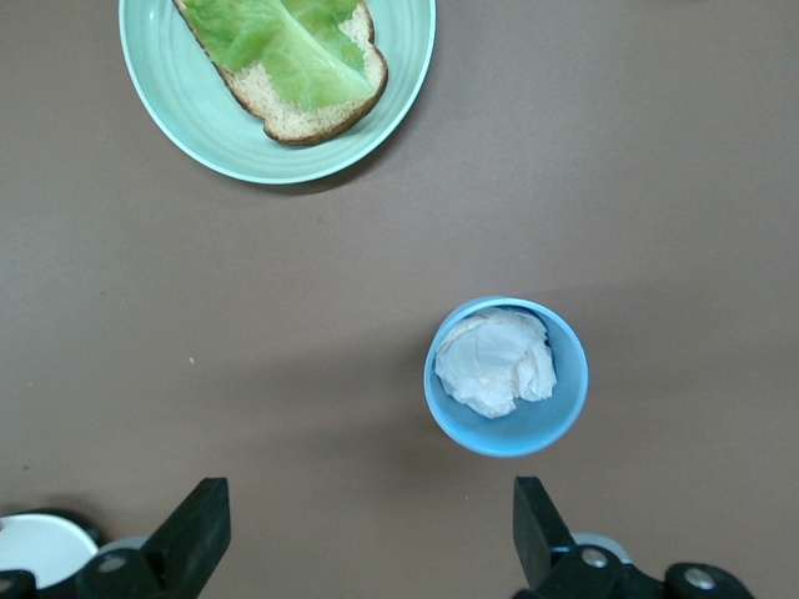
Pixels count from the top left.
1. Seen from the wrist camera, if a straight sideways move brings the gripper against the light-blue cup @ [533, 424], which side of the light-blue cup @ [533, 424], right or left, stays untouched?
right
2. If an object at the centre and the green plate @ [181, 90] were listed from left to right, would the green plate @ [181, 90] be listed after or before the centre object?
before
3. Suppose a fan blew on the green plate @ [181, 90] from the side that faces away from the centre of the picture. Which way would it get pushed, right or left?
right
